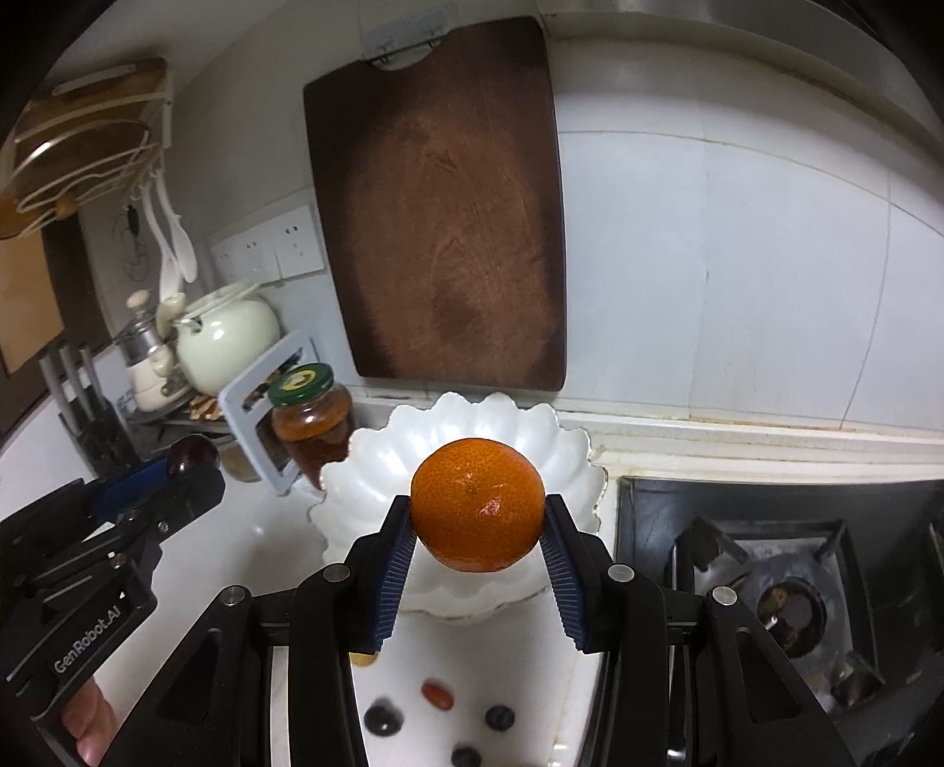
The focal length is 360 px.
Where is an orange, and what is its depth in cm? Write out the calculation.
Position in the image: (477, 494)
Edges: (411, 505), (543, 505)
Apparent size = 543 - 411 = 132 px
Physical size ≈ 4.0 cm
Depth = focal length · physical size / apparent size = 360 · 4.0 / 132 = 10.9 cm
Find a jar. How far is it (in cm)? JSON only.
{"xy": [312, 424], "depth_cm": 36.8}
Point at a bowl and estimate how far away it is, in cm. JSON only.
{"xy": [382, 462], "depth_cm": 41.4}
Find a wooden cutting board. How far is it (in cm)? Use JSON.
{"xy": [437, 169], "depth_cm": 28.7}
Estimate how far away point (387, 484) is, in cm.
40.7
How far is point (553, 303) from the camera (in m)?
0.331
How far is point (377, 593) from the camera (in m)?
0.073
